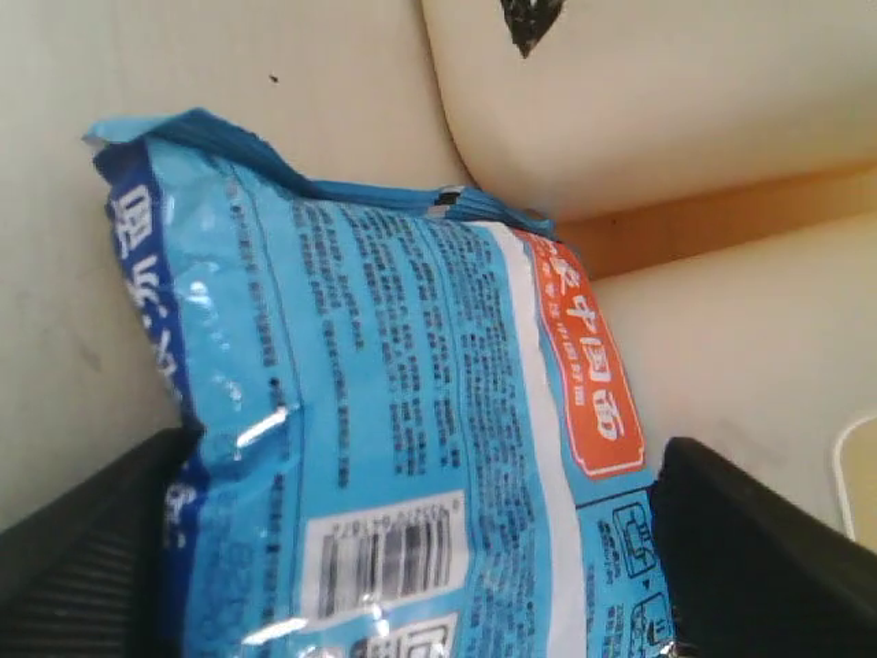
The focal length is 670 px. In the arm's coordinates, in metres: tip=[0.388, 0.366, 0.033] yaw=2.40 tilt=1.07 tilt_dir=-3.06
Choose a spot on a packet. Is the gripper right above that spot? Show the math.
Packet: at (413, 398)
Where the gripper would land: (433, 480)
Error right in the image ≈ -0.006 m
Error up in the image ≈ 0.014 m
Image right, in the arm's axes = (cos(yaw), sin(yaw)) = (cos(2.40), sin(2.40)) = (-0.737, 0.675)
Image up, in the arm's axes = (-sin(yaw), cos(yaw)) = (-0.675, -0.737)
Move = error right · image right + error up · image up = -0.006 · (-0.737, 0.675) + 0.014 · (-0.675, -0.737) = (-0.005, -0.014) m
New position = tip + move = (0.388, 0.366) + (-0.005, -0.014) = (0.383, 0.352) m
Distance to move = √((-0.005)² + (-0.014)²) = 0.015 m
Lined up (within 0.02 m)? 0.015 < 0.02, so yes
